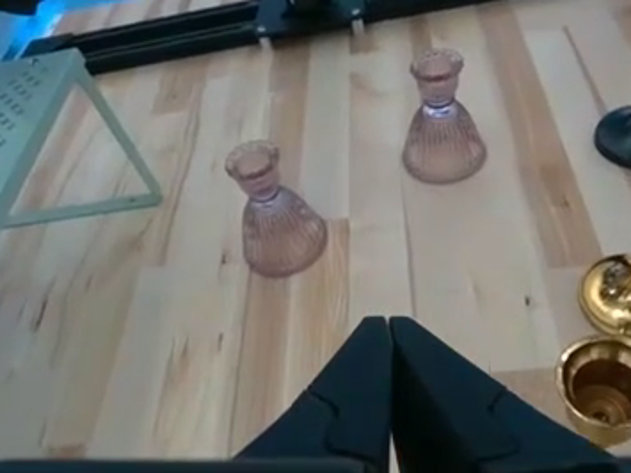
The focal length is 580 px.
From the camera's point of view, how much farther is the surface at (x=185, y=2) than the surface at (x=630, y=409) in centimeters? It's 61.6 cm deeper.
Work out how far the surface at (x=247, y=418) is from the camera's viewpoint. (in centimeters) Around 38.1 cm.
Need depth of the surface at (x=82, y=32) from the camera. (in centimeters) About 78.5 cm.
